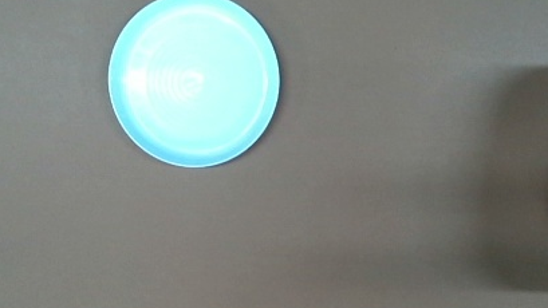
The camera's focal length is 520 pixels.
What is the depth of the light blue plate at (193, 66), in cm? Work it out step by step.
Actual span ~ 18.4 cm
Edge pixels: (109, 79), (279, 79)
Apparent span = 279 - 109 = 170 px
Depth = focal length * actual span / apparent span = 520 * 18.4 / 170 = 56.3 cm
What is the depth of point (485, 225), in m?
0.599
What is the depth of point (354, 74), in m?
0.574
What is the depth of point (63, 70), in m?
0.578
